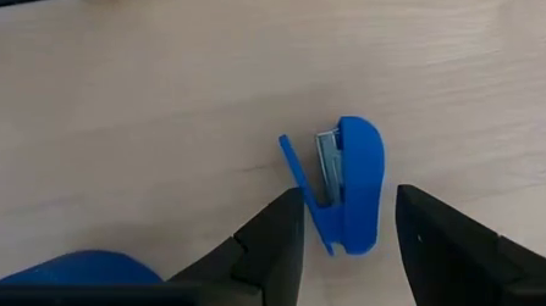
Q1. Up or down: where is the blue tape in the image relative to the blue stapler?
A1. down

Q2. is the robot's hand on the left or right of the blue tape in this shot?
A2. right

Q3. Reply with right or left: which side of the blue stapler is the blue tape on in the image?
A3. left

